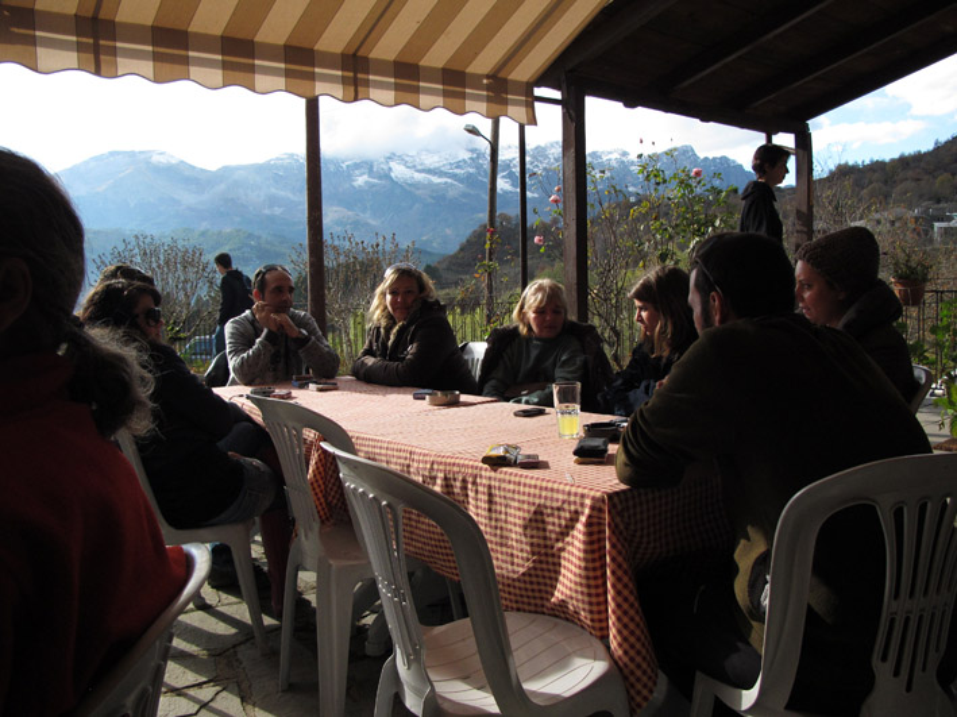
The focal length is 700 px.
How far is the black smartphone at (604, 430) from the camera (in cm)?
218.9
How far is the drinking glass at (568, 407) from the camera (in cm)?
223.8
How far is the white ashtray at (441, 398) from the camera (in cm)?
304.5
